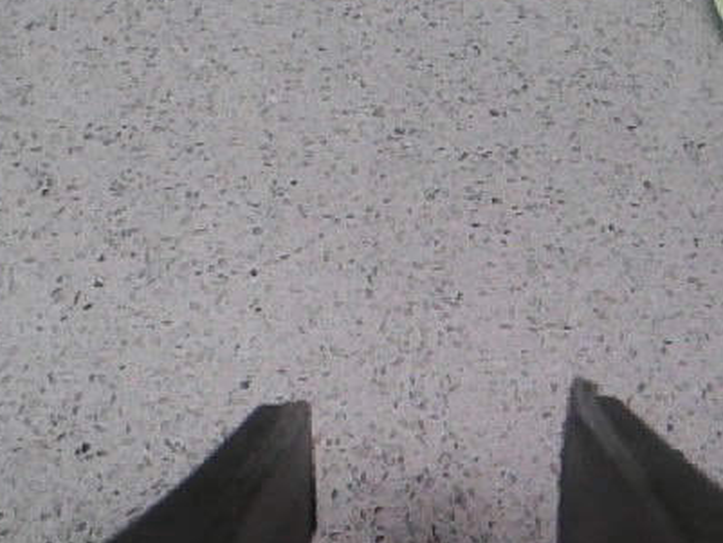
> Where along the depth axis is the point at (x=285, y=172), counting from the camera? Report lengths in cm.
26.5 cm
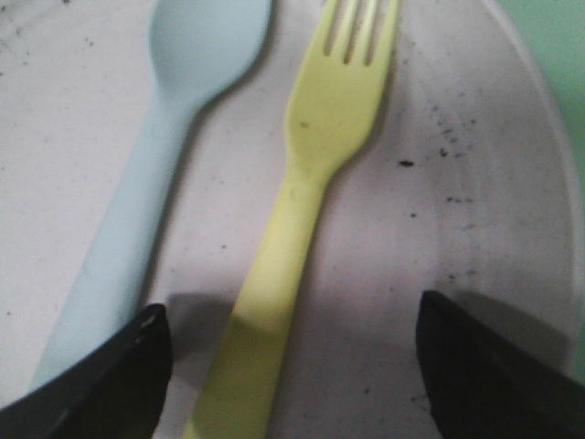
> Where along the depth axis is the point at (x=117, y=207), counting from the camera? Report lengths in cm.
12.9 cm
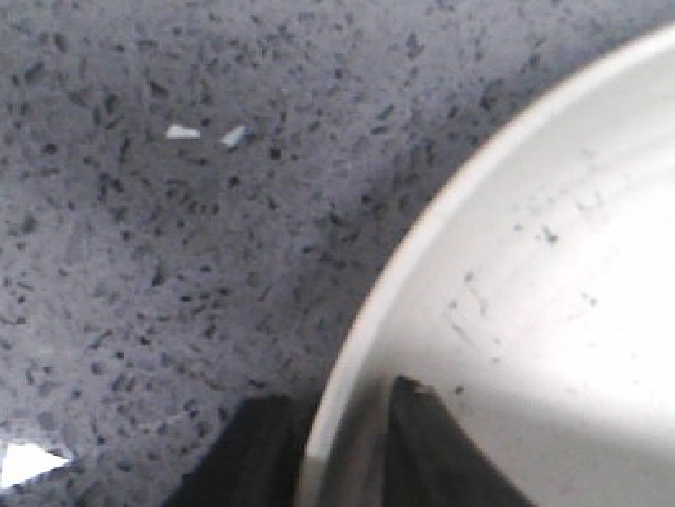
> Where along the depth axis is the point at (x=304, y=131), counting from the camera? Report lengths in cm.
13.3 cm
